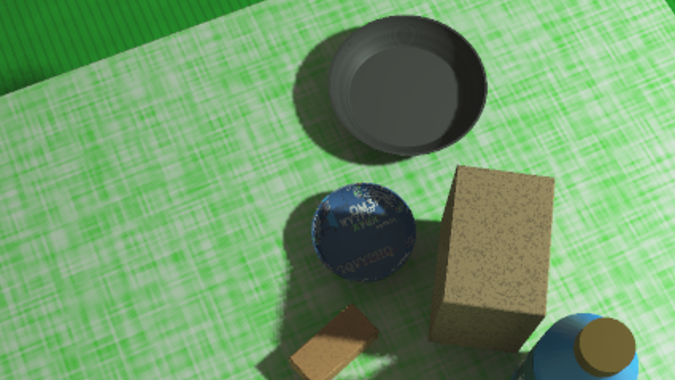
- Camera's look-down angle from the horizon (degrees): 66
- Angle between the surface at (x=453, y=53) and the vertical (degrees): 43
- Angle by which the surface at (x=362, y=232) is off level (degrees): 0
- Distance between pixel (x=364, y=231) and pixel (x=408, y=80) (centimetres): 12.4
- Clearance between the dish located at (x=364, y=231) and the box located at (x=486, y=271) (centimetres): 1.7
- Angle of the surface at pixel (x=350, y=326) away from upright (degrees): 90
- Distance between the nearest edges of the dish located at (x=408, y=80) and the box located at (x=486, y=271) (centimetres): 4.2
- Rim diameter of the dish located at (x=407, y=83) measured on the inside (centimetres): 11.1
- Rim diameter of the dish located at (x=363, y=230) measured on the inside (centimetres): 6.9
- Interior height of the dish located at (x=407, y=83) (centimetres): 1.7
